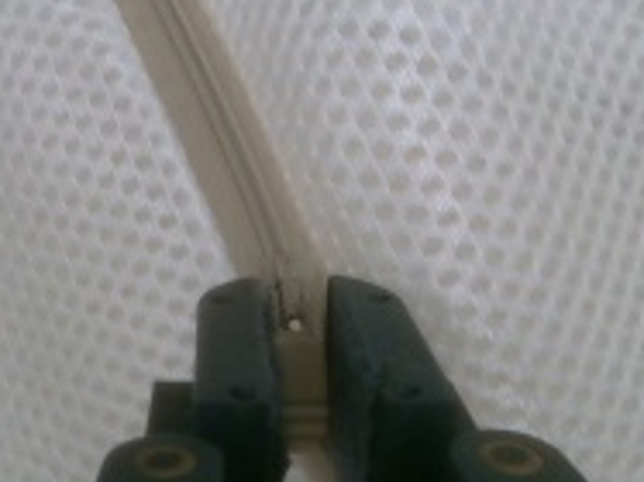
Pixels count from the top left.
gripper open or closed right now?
It's closed on something held between the fingers.
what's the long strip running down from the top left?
a beige zipper
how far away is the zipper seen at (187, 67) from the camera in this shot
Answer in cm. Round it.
About 13 cm
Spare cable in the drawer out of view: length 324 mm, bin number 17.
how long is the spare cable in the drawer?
The spare cable is 324 mm long.
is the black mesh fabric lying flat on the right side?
the mesh is white, not black
